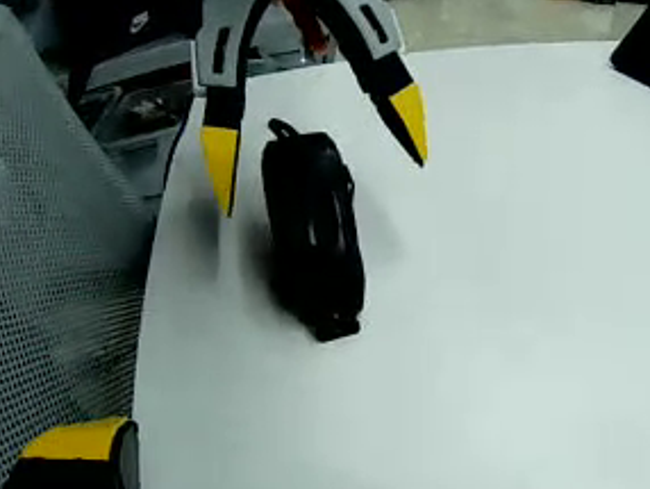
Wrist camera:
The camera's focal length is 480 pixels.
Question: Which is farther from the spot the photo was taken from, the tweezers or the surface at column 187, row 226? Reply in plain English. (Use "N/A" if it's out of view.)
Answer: N/A

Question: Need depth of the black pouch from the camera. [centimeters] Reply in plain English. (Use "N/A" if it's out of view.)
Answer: It's roughly 24.1 cm from the lens.

